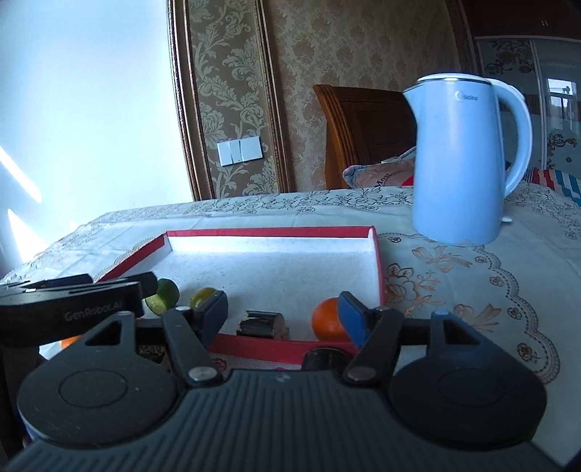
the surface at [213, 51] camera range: 0.85 metres
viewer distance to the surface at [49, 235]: 0.77 metres
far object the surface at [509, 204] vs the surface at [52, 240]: The surface at [52, 240]
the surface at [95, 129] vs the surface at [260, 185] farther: The surface at [260, 185]
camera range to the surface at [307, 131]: 1.21 metres
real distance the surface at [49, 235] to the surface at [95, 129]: 0.45 metres
